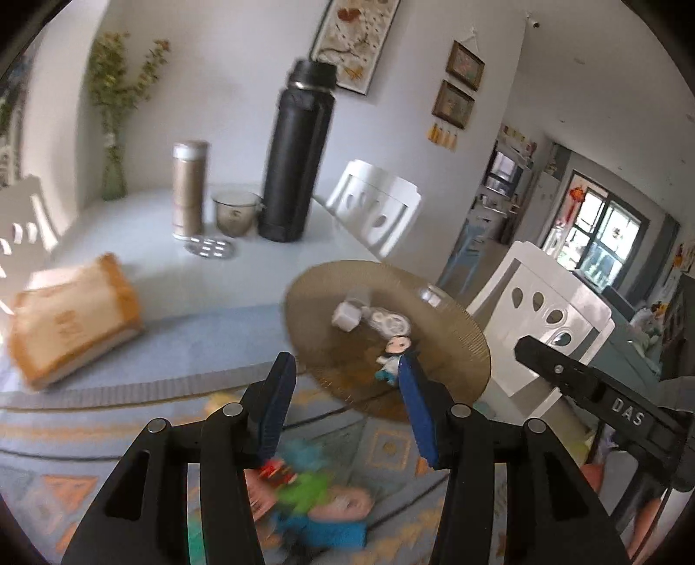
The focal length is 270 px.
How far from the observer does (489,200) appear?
361.3cm

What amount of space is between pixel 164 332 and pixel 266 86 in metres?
0.808

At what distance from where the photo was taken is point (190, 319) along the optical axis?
0.320m

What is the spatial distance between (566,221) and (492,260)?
7.354 ft

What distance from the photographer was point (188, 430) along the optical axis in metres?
0.071

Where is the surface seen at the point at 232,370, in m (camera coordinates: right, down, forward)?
(-0.129, 0.093, 0.280)

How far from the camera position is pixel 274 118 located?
74.5cm

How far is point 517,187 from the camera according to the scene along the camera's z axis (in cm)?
369.6

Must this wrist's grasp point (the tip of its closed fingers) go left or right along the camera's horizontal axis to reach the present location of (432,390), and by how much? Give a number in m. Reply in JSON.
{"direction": "right", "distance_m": 0.035}

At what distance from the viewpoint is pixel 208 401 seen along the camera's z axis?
238 millimetres

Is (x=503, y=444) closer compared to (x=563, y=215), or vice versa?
(x=503, y=444)

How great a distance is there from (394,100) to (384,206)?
1.846 ft

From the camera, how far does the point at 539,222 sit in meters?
3.871

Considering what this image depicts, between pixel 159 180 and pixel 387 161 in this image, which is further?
pixel 387 161

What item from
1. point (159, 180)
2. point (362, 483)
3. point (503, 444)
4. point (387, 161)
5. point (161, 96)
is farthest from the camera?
point (387, 161)

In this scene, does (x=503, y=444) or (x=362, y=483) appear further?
(x=362, y=483)

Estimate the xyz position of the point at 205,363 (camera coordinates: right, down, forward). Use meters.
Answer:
(-0.163, 0.086, 0.274)

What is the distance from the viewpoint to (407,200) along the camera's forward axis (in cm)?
68.5

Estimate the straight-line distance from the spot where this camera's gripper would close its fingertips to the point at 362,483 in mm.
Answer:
173

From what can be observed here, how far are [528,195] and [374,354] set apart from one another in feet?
17.220

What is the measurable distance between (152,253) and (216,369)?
0.997 ft

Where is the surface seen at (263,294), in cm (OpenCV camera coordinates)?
(-12.8, 0.6, 40.7)

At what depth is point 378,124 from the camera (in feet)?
3.084

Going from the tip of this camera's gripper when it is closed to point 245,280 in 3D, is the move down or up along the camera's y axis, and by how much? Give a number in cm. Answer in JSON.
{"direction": "up", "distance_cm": 5.1}

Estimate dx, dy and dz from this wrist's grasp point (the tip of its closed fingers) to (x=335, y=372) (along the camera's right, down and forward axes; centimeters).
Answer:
(-1.1, 6.4, 18.2)

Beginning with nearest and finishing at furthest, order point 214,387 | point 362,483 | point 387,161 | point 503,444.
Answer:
point 503,444, point 362,483, point 214,387, point 387,161

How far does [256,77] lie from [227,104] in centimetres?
13.1
